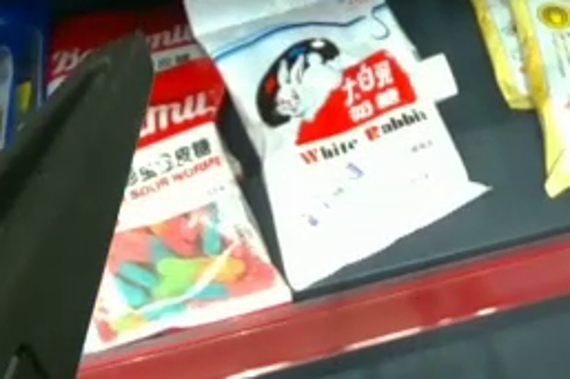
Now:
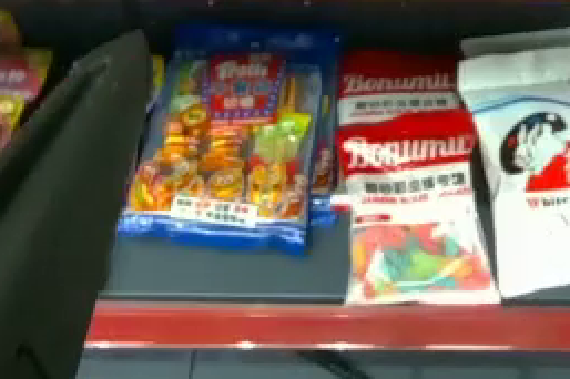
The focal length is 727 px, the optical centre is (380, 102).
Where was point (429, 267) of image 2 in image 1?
[183, 275]
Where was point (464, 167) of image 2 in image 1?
[208, 131]
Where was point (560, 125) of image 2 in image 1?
[331, 51]
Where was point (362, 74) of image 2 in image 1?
[78, 46]
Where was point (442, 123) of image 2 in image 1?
[177, 80]
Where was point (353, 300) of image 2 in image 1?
[89, 347]
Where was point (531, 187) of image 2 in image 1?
[304, 137]
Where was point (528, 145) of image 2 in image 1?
[293, 84]
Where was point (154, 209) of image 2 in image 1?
out of view
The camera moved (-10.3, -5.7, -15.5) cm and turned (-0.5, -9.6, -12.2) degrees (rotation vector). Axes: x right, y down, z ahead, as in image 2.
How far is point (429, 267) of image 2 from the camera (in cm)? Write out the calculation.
Same point in image 1: (183, 275)
Lens distortion: small
Without the rotation = (183, 275) rotated by (0.5, 9.6, 12.2) degrees = (279, 231)
Shift in x = 279 − 429 = -150 px
Pixels from centre = 279 − 380 = -101 px
Depth = (focal length × move right − pixels from centre × move ahead) / shift = (727 × (-10.3) − (-101) × (-15.5)) / (-150) = (-7488.1 − 1565.5) / (-150) = -9053.6 / (-150) = 60.4 cm
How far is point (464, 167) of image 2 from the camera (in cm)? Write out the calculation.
Same point in image 1: (208, 131)
Lens distortion: small
Without the rotation = (208, 131) rotated by (0.5, 9.6, 12.2) degrees = (330, 101)
Shift in x = 330 − 464 = -134 px
Pixels from centre = 330 − 380 = -50 px
Depth = (focal length × move right − pixels from centre × move ahead) / shift = (727 × (-10.3) − (-50) × (-15.5)) / (-134) = (-7488.1 − 775) / (-134) = -8263.1 / (-134) = 61.7 cm
